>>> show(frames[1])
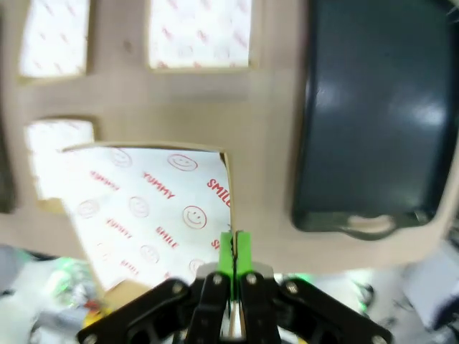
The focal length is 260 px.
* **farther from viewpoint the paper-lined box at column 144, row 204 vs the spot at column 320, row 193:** The spot at column 320, row 193
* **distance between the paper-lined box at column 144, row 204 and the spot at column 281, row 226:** 270 millimetres
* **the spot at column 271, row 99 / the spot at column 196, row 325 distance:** 286 millimetres
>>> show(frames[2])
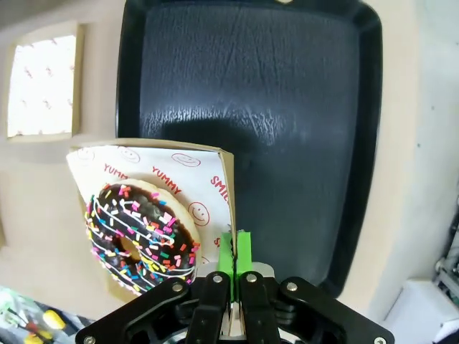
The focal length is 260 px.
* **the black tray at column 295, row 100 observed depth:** 272 millimetres
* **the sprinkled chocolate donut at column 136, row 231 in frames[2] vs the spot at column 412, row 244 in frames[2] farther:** The spot at column 412, row 244 in frames[2]
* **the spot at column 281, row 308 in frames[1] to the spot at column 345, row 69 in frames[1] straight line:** 301 millimetres
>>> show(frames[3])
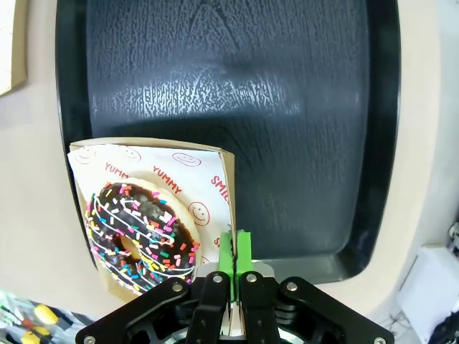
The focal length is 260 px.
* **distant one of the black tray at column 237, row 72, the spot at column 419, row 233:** The spot at column 419, row 233
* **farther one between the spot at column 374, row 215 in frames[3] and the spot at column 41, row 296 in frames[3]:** The spot at column 41, row 296 in frames[3]
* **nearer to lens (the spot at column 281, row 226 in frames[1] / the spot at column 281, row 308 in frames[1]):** The spot at column 281, row 308 in frames[1]
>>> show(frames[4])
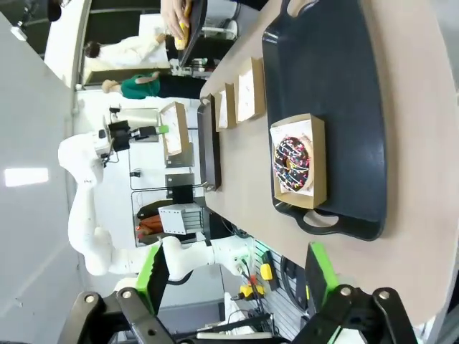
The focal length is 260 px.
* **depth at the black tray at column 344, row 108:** 339 millimetres
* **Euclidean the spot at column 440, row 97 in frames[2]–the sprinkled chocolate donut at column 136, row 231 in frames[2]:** 1575 millimetres
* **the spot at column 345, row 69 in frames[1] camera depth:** 294 millimetres
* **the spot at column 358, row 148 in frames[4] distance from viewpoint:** 322 millimetres
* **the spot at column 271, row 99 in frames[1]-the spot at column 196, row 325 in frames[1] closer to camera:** The spot at column 196, row 325 in frames[1]
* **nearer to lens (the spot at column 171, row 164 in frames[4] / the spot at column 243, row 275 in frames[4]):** The spot at column 243, row 275 in frames[4]
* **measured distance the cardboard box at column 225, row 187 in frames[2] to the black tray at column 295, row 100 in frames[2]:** 167 millimetres
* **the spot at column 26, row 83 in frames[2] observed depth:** 268 millimetres
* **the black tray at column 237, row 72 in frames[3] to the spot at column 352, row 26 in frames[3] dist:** 110 millimetres
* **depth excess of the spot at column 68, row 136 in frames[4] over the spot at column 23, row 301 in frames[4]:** 2001 millimetres
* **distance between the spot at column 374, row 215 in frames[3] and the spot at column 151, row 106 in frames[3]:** 228 millimetres
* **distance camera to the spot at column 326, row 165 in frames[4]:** 390 millimetres
